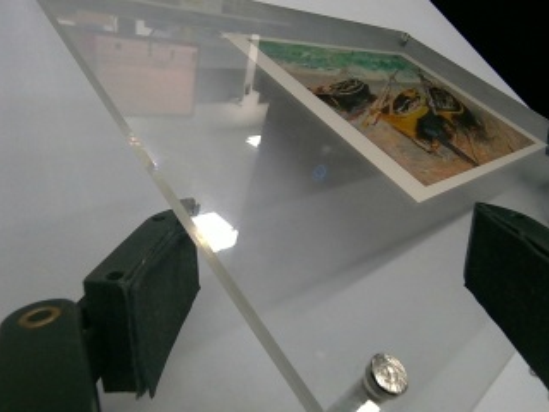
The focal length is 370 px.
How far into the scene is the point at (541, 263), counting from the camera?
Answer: 2.8 in.
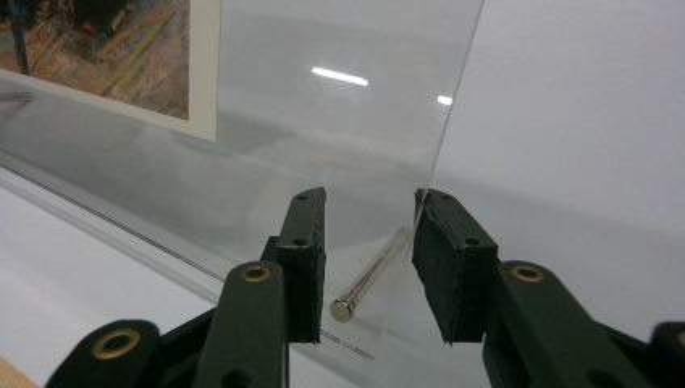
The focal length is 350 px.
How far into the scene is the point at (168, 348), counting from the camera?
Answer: 2.4 in.
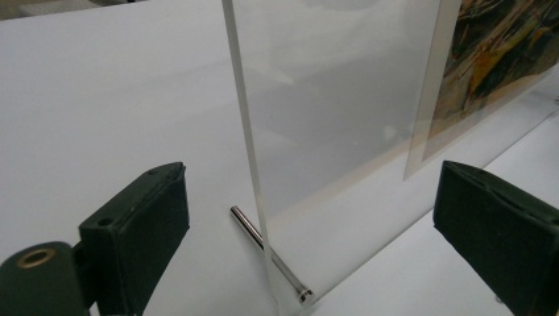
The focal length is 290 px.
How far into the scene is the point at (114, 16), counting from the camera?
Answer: 14.1 in.
